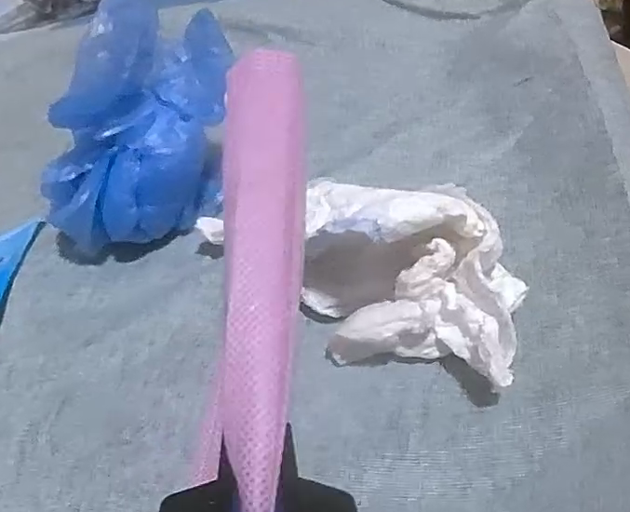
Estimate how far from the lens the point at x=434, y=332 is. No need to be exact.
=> about 16cm
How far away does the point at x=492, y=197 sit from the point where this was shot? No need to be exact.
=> about 21cm
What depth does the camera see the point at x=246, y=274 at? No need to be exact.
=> about 11cm
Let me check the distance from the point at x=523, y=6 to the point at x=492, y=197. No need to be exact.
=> about 16cm
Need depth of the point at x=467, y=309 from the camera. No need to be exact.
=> about 16cm
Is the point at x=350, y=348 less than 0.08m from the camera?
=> no
